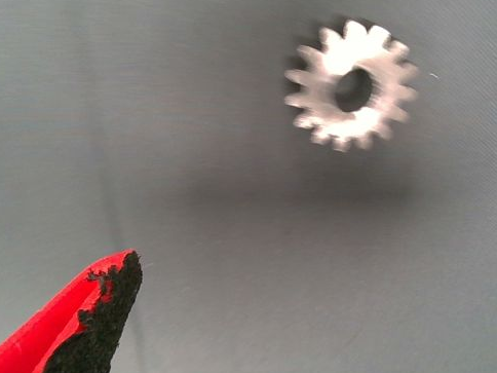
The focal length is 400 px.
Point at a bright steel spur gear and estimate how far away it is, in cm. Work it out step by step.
Position in the image: (362, 49)
Edge pixels: (310, 128), (393, 40)
Size in the image = √((393 − 310)² + (128 − 40)²) = 121 px
Actual size ≈ 3.8 cm
Distance from the camera = focal length × actual size / size in the image = 400 × 3.8 / 121 = 12.6 cm
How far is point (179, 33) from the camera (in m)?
0.138
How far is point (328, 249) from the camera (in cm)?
19.1
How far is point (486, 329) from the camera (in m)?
0.227
